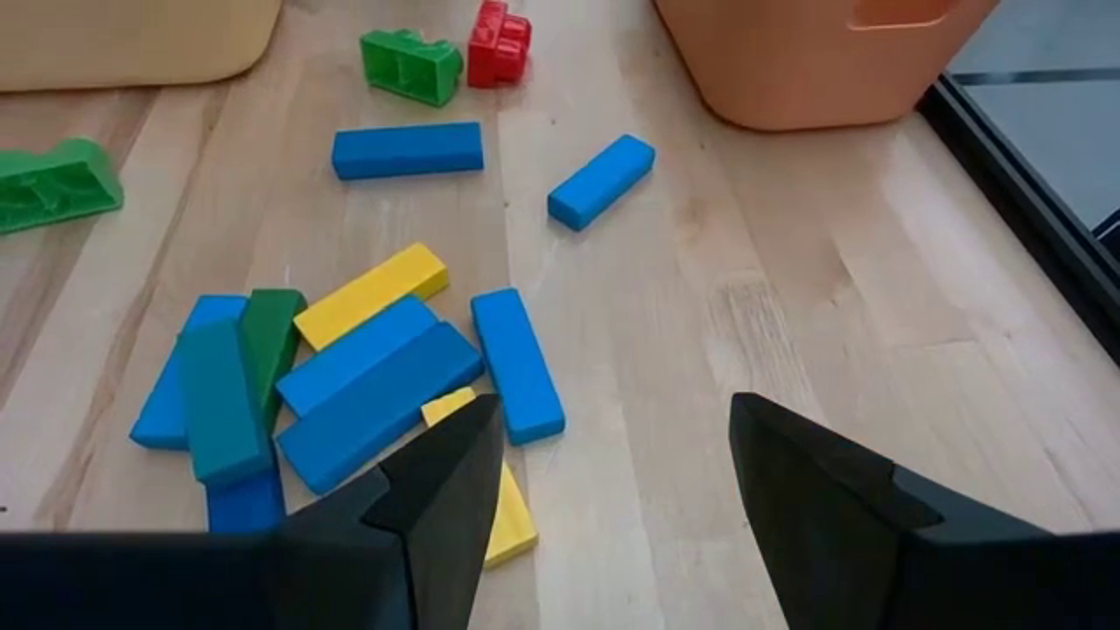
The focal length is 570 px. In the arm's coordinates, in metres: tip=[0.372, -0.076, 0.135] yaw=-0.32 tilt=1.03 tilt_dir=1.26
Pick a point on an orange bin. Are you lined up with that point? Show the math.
Orange bin: pixel (802, 63)
Where the gripper would land if lowered straight down: (593, 587)
Offset right in the picture ≈ 0.125 m
Offset up in the picture ≈ 0.265 m
Picture right, in the arm's axes = (cos(yaw), sin(yaw)) = (cos(-0.32), sin(-0.32)) = (0.949, -0.315)
Picture up, in the arm's axes = (-sin(yaw), cos(yaw)) = (0.315, 0.949)
Move = offset right · picture right + offset up · picture up = 0.125 · (0.949, -0.315) + 0.265 · (0.315, 0.949) = (0.202, 0.212) m
New position = tip + move = (0.372, -0.076) + (0.202, 0.212) = (0.574, 0.136) m
Distance to move = √(0.202² + 0.212²) = 0.293 m
Lined up (within 0.02 m)? 0.293 ≥ 0.02, so no
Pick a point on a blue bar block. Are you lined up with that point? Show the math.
Blue bar block: pixel (601, 182)
Where the gripper would land if lowered straight down: (593, 587)
Offset right in the picture ≈ 0.009 m
Offset up in the picture ≈ 0.212 m
Picture right, in the arm's axes = (cos(yaw), sin(yaw)) = (cos(-0.32), sin(-0.32)) = (0.949, -0.315)
Picture up, in the arm's axes = (-sin(yaw), cos(yaw)) = (0.315, 0.949)
Move = offset right · picture right + offset up · picture up = 0.009 · (0.949, -0.315) + 0.212 · (0.315, 0.949) = (0.075, 0.198) m
New position = tip + move = (0.372, -0.076) + (0.075, 0.198) = (0.447, 0.122) m
Distance to move = √(0.075² + 0.198²) = 0.212 m
Lined up (within 0.02 m)? 0.212 ≥ 0.02, so no
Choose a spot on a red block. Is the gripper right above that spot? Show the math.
Red block: pixel (503, 32)
Where the gripper would land if lowered straight down: (593, 587)
Offset right in the picture ≈ -0.058 m
Offset up in the picture ≈ 0.352 m
Picture right, in the arm's axes = (cos(yaw), sin(yaw)) = (cos(-0.32), sin(-0.32)) = (0.949, -0.315)
Picture up, in the arm's axes = (-sin(yaw), cos(yaw)) = (0.315, 0.949)
Move = offset right · picture right + offset up · picture up = -0.058 · (0.949, -0.315) + 0.352 · (0.315, 0.949) = (0.056, 0.352) m
New position = tip + move = (0.372, -0.076) + (0.056, 0.352) = (0.428, 0.276) m
Distance to move = √(0.056² + 0.352²) = 0.356 m
Lined up (within 0.02 m)? 0.356 ≥ 0.02, so no
